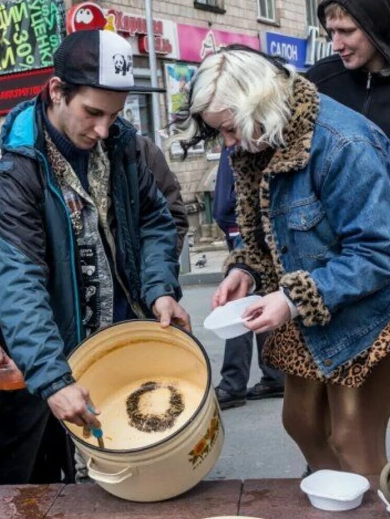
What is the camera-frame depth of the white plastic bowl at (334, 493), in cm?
245.7
